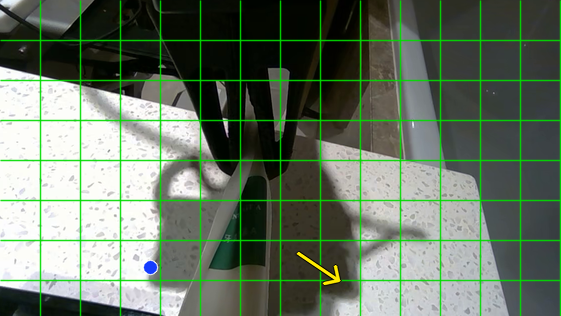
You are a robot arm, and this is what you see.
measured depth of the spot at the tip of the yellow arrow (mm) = 193
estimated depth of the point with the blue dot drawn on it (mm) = 180
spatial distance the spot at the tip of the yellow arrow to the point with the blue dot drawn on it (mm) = 107
